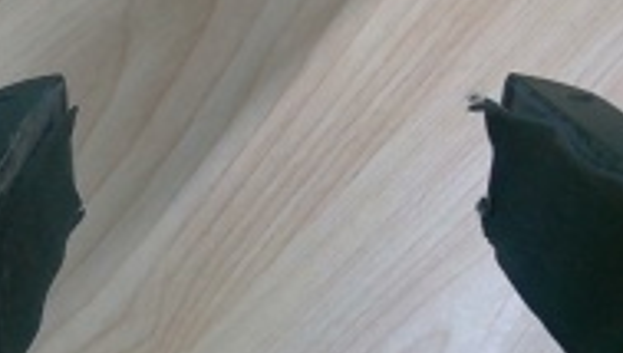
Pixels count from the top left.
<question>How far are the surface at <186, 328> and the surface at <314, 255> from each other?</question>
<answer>about 1.6 inches</answer>
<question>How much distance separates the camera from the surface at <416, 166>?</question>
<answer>about 8.4 inches</answer>
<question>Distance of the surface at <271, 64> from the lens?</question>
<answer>about 8.4 inches</answer>
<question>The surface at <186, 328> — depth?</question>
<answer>about 7.8 inches</answer>
